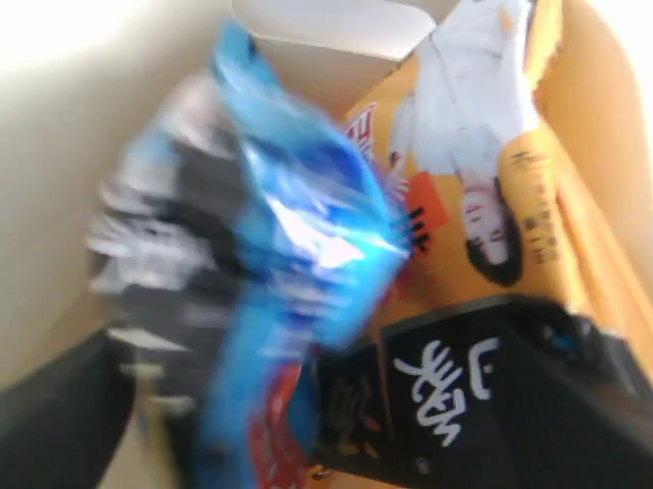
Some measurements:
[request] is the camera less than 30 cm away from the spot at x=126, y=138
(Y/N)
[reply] Y
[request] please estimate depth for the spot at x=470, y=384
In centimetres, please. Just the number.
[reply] 10.2
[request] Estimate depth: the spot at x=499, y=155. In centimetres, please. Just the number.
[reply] 10.0
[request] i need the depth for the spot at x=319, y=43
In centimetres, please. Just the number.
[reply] 19.2
